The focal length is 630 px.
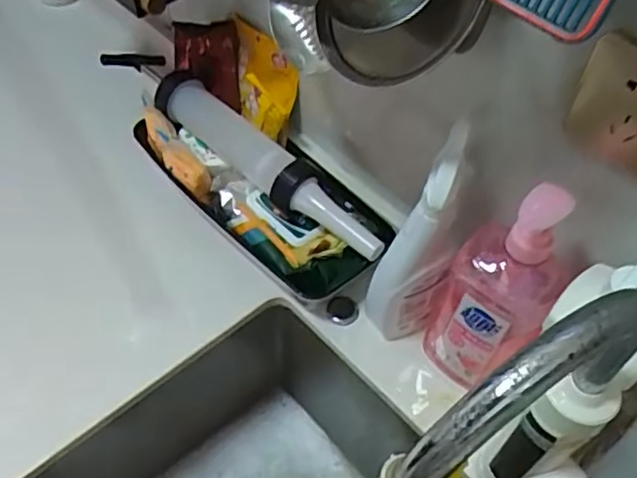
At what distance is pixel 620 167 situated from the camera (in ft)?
1.65

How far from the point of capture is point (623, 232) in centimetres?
52.0

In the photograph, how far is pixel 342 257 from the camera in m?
0.69

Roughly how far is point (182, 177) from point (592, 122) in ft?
1.48

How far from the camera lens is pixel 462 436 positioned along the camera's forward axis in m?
0.29

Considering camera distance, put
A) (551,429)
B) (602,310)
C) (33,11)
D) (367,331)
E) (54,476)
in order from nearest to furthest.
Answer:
1. (602,310)
2. (551,429)
3. (367,331)
4. (54,476)
5. (33,11)

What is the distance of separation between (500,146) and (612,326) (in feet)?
0.98

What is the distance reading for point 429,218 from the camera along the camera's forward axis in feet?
1.87

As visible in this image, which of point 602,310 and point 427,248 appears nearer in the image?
point 602,310

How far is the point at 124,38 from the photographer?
94.8cm

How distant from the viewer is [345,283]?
691 mm

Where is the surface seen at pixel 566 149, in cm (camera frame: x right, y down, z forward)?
(20.2, -7.3, 51.3)

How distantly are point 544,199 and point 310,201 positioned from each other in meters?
0.27

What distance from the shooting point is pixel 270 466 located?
82.0 centimetres

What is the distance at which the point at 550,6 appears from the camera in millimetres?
364

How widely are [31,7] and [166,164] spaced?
18.14 inches

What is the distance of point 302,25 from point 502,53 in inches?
7.87

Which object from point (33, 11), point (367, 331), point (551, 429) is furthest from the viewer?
point (33, 11)

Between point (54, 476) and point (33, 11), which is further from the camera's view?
point (33, 11)

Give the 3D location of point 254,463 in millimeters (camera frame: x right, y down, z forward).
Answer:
(-83, 292, 820)

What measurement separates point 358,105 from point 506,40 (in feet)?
0.85

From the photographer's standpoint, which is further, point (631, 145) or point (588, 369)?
point (631, 145)

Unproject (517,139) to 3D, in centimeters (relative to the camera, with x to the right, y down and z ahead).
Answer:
(17.2, -8.6, 54.4)
